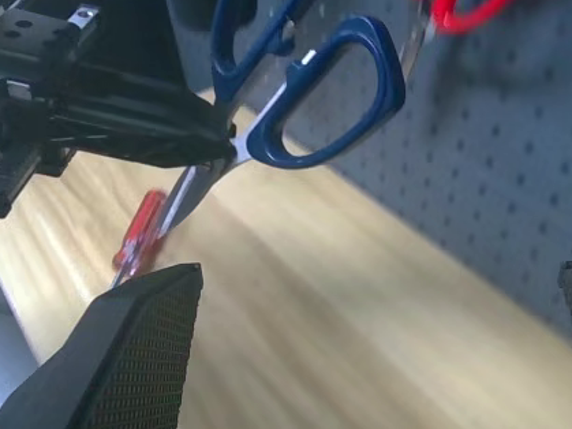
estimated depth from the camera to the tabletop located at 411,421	12.8 in
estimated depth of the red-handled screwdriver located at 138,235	18.1 in
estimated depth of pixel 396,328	14.7 in
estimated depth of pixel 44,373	2.7 in
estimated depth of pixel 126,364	2.8 in
